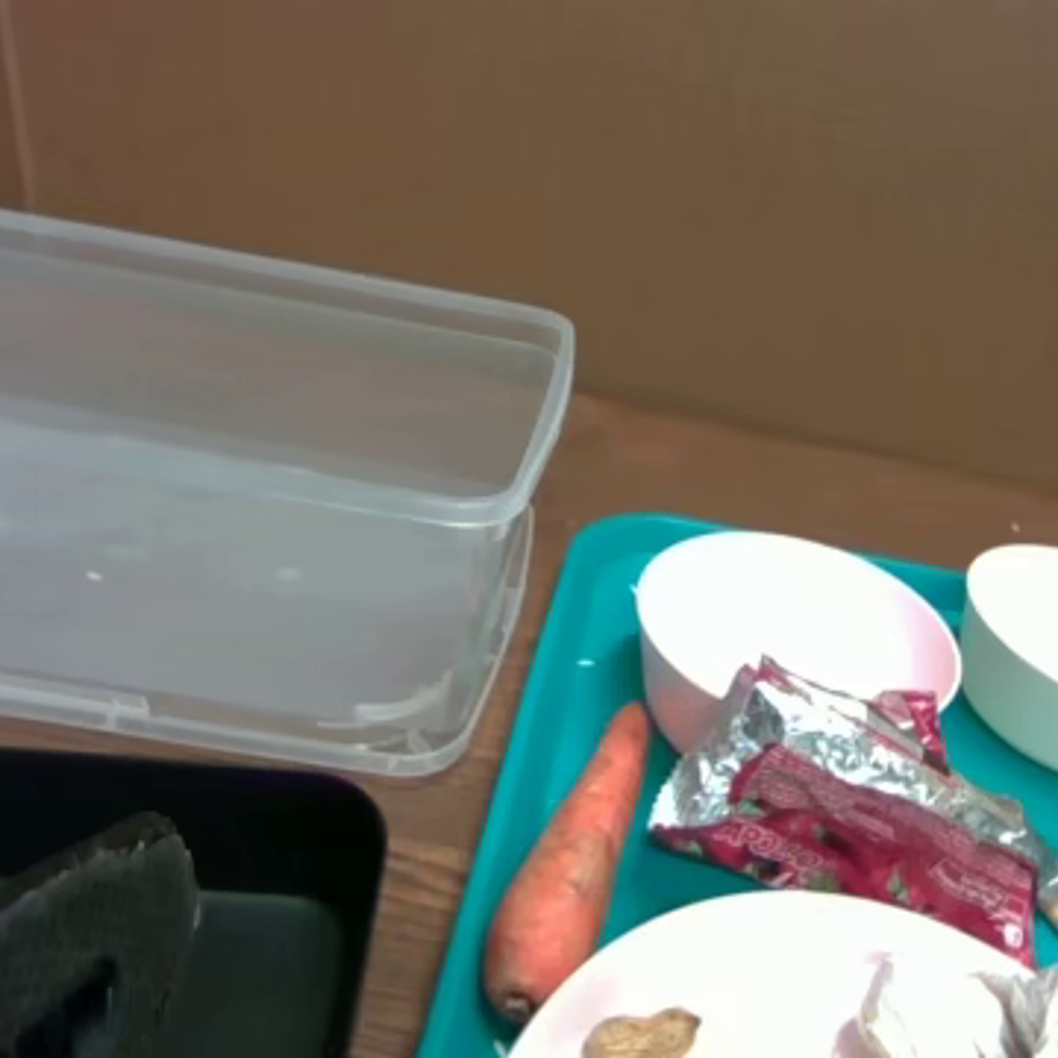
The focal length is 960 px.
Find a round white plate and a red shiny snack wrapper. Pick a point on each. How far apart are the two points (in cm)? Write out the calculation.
Round white plate: at (759, 959), depth ≈ 26.0 cm
Red shiny snack wrapper: at (812, 797), depth ≈ 27.1 cm
Gap in the image plane ≈ 4.4 cm
Depth gap = 27.1 - 26.0 = 1.1 cm
Total distance = √(gap in the image plane² + depth gap²) = √(4.4² + 1.1²) = 4.5 cm
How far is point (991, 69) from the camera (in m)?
0.509
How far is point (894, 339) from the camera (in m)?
0.586
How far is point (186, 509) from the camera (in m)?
0.269
